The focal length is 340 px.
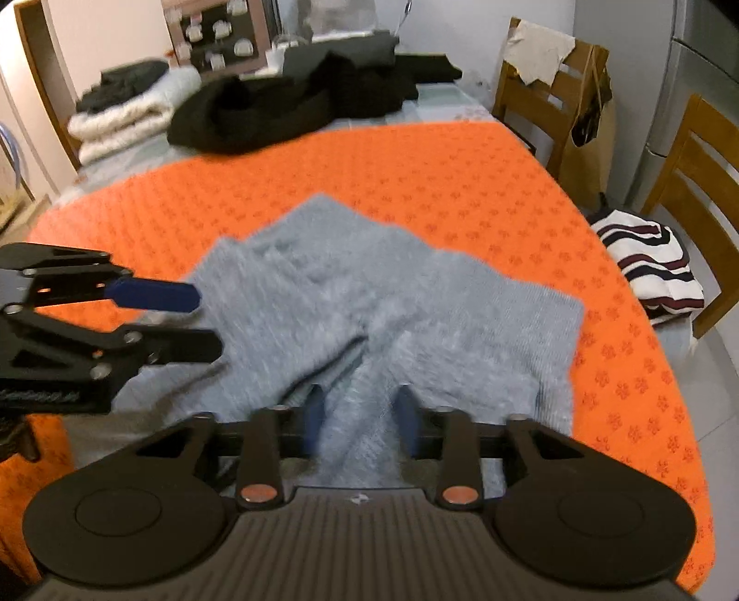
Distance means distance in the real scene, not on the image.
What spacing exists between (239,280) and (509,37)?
114.9 centimetres

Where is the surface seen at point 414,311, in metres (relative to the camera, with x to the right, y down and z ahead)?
(0.031, 0.001, 0.201)

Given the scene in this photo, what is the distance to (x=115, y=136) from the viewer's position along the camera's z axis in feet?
1.591

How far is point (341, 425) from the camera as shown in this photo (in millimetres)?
142

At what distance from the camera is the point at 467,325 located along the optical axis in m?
0.191

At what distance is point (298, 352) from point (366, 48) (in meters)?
0.526

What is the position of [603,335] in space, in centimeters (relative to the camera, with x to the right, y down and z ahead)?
(16.4, 1.7, 19.0)

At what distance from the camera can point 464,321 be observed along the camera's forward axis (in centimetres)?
19.3

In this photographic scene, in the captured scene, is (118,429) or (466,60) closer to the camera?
(118,429)

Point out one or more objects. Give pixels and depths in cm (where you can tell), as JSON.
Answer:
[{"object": "striped garment", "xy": [656, 264]}, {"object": "orange cloth", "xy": [416, 176], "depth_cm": 31.4}]

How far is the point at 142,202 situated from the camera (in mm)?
352

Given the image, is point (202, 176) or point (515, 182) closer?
point (515, 182)

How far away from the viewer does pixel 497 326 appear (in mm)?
189

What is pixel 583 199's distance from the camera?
2.318 feet

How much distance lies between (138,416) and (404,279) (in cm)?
18.1

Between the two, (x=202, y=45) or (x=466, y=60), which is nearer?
(x=202, y=45)

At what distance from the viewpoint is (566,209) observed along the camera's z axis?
0.271 metres

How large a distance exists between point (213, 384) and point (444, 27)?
119.4 centimetres
